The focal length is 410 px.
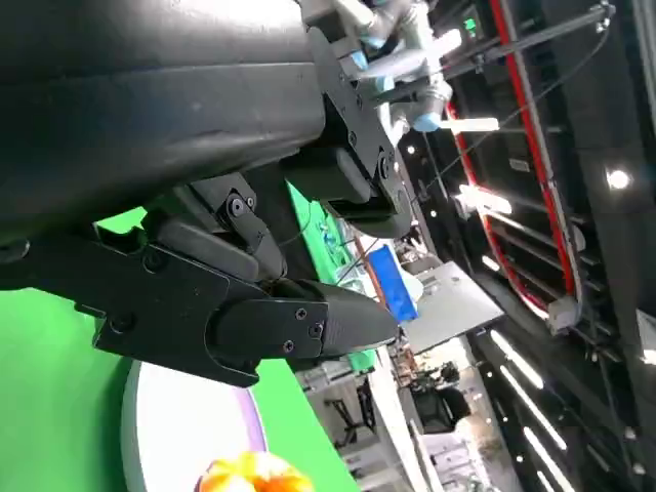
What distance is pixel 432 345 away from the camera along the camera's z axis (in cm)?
143.2

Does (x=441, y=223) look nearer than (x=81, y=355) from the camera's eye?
No

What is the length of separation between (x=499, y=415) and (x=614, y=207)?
3451 mm

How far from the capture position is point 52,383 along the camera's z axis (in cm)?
22.2

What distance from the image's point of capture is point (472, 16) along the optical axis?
450.7 centimetres

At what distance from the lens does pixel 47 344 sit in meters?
0.230

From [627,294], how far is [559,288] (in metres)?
1.483

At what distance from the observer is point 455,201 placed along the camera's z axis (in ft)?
19.655

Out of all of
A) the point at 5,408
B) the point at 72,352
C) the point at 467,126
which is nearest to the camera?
the point at 5,408

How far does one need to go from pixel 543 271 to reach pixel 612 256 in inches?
68.90

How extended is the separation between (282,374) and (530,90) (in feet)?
13.712

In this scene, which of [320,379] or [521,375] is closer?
[320,379]

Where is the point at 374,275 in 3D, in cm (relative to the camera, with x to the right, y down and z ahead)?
(12.6, 8.5, 124.0)

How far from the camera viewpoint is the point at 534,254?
532.2 cm

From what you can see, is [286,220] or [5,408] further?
[286,220]

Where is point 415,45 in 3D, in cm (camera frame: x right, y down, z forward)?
(35.2, -87.0, 172.1)

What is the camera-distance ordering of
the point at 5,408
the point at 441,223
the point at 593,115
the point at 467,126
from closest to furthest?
the point at 5,408 < the point at 593,115 < the point at 467,126 < the point at 441,223

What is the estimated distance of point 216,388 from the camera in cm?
38.4

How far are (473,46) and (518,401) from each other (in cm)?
459.2

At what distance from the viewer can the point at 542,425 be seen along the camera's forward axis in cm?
526.9

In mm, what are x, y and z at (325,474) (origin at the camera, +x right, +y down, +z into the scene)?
(-12, 346, 609)

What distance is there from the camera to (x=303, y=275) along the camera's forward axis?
1.060 meters

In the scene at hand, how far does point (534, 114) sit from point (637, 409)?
3.257m
